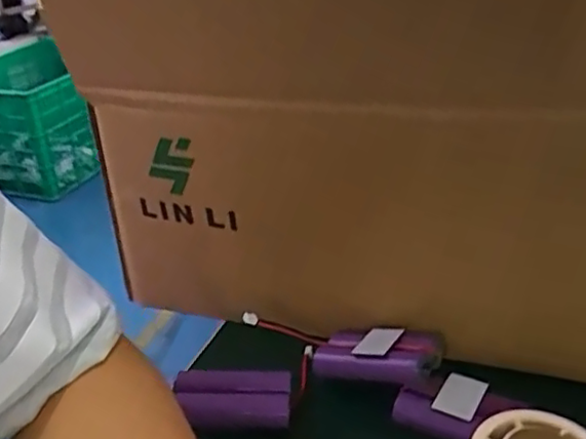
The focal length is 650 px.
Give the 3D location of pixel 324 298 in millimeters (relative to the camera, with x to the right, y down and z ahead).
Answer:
(19, 48, 385)

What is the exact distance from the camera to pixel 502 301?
333mm

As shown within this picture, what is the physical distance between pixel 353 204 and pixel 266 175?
0.050 meters

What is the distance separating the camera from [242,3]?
30.5cm

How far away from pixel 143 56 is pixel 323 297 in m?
0.170

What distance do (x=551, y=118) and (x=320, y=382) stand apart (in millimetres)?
184

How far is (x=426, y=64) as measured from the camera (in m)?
0.299

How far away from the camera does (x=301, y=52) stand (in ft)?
1.042

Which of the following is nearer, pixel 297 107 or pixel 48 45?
pixel 297 107

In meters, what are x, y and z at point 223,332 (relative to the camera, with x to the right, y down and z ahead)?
(-0.048, 0.079, 0.447)

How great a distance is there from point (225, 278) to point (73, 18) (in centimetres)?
17.3

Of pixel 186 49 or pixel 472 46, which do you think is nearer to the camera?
pixel 472 46

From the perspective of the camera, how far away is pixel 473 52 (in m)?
0.274

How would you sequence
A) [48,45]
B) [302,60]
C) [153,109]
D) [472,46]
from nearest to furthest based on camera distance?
[472,46], [302,60], [153,109], [48,45]

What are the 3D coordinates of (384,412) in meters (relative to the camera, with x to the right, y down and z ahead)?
(0.048, 0.102, 0.340)

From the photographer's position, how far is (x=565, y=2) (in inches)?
9.30

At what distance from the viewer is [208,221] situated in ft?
1.265

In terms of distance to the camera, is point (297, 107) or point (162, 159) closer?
point (297, 107)

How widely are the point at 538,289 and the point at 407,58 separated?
13.1cm

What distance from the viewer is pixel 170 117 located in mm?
353

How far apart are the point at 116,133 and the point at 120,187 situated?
0.125ft

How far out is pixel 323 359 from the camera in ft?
1.214

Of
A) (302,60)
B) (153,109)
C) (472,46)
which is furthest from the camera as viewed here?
(153,109)
